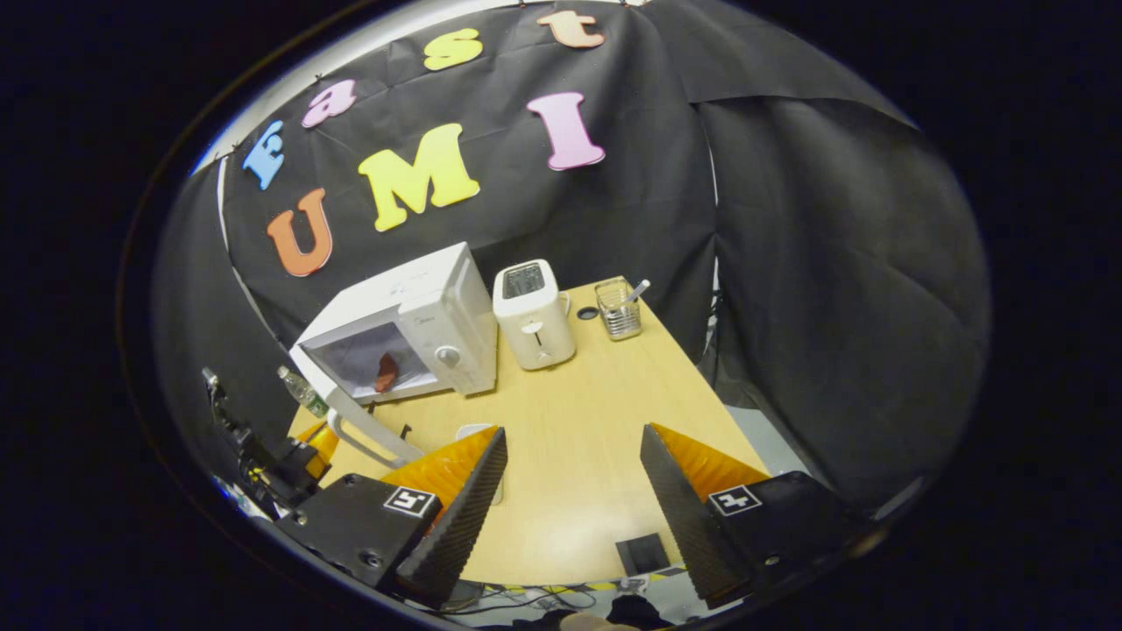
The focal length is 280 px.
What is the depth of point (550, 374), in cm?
56.9
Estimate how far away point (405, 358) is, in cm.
63.4
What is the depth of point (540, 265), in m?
0.652
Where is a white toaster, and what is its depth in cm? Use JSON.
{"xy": [531, 309], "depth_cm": 50.4}
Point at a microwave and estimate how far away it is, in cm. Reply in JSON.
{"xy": [415, 316], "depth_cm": 41.1}
